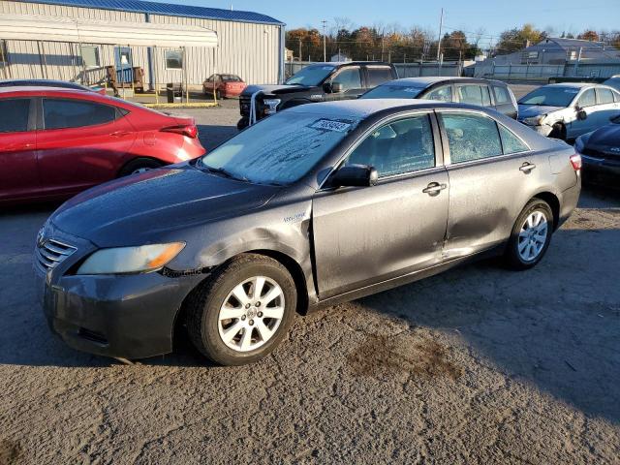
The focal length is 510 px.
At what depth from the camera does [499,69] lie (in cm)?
5434

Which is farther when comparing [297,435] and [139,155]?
[139,155]

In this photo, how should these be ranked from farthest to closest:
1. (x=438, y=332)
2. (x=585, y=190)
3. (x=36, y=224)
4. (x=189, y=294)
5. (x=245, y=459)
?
(x=585, y=190)
(x=36, y=224)
(x=438, y=332)
(x=189, y=294)
(x=245, y=459)

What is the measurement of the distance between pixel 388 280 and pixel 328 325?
0.55 m

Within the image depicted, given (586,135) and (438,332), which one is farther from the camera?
(586,135)

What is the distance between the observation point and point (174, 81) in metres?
29.5

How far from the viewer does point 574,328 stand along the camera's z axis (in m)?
3.70

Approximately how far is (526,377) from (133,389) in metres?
2.33

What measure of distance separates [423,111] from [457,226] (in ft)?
3.05

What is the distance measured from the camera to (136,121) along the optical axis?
21.7 feet

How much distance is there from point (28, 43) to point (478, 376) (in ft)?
91.4

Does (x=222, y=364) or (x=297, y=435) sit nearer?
(x=297, y=435)

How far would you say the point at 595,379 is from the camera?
3.09 metres

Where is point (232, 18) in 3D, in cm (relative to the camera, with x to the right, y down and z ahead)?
(-471, -1291, 3088)

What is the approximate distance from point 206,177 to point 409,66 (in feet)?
157

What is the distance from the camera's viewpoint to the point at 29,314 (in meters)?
3.74

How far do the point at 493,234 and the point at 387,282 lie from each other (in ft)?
4.01

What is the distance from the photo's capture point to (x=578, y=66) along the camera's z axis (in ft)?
152

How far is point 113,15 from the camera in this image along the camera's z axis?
90.3 ft

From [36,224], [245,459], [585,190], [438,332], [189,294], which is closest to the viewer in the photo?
[245,459]

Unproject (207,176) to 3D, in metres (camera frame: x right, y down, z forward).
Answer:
(-0.74, -0.41, 3.72)

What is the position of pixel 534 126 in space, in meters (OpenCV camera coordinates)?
(4.67, -2.21, 10.63)

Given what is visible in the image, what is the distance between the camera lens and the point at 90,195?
11.9 feet
